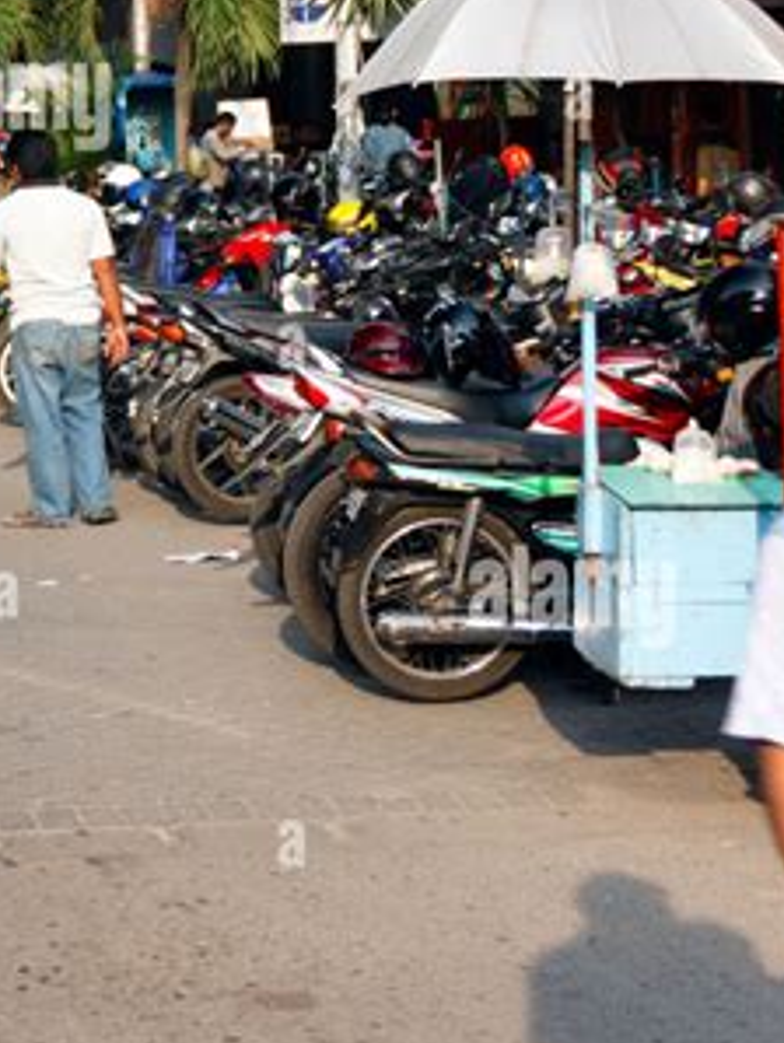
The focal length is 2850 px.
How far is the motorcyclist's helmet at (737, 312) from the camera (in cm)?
918.0
